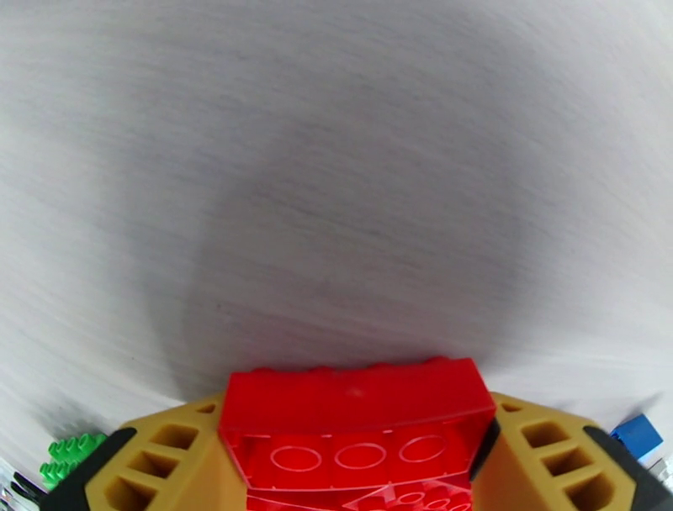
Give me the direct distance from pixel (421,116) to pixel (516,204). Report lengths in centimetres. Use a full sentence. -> The vector from pixel (421,116) to pixel (516,204) has a length of 3.0 cm.
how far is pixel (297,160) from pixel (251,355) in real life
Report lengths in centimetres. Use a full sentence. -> Pixel (251,355) and pixel (297,160) are 4.9 cm apart.
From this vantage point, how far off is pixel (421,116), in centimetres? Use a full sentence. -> The estimated depth of pixel (421,116) from the camera is 6.4 cm.
